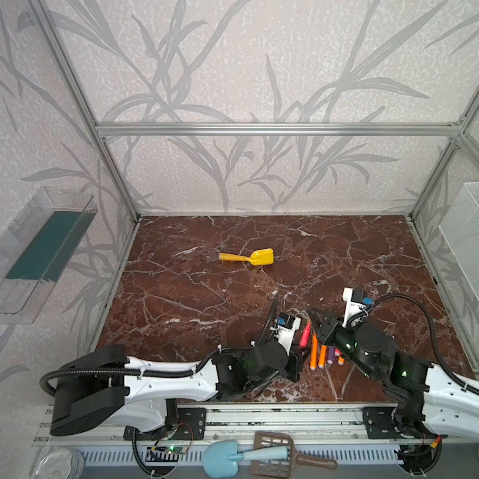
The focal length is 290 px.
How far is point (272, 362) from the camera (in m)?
0.57
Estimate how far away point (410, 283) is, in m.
1.03
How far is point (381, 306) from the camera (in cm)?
97.4
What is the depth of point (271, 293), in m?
1.00
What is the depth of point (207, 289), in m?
1.01
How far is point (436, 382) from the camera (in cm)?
54.0
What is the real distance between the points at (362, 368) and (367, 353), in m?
0.08
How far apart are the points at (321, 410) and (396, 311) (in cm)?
39.8
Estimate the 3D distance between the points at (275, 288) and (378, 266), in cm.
39.4
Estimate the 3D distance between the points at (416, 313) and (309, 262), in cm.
38.6
